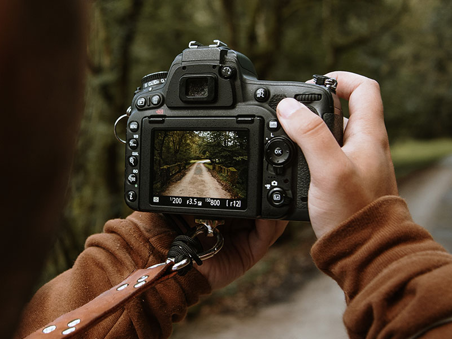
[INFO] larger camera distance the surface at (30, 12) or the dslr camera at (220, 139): the dslr camera at (220, 139)
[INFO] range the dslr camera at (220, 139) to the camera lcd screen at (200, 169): 24 millimeters
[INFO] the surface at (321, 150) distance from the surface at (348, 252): 64 millimeters
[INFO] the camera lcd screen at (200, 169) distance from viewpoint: 466 millimeters
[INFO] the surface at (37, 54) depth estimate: 160 millimeters
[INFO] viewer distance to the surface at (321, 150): 393 millimeters
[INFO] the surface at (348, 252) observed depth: 358 millimeters
